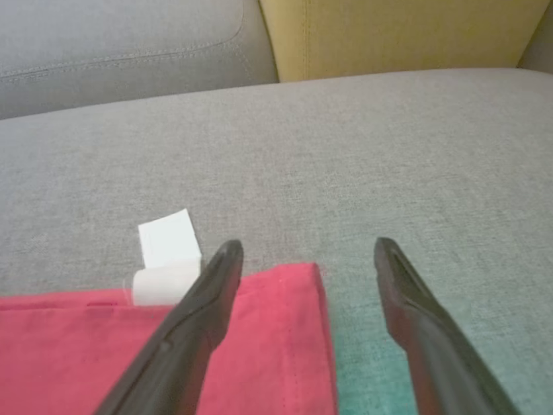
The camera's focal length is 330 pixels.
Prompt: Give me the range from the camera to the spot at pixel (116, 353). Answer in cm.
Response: 12.7 cm.

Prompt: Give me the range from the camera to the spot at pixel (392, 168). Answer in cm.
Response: 19.2 cm.

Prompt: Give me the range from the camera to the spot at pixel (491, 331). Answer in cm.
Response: 12.8 cm.

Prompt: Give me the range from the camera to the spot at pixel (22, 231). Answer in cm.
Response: 17.6 cm.

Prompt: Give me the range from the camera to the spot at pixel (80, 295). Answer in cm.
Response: 14.6 cm.

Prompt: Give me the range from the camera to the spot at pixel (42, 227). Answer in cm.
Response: 17.7 cm.

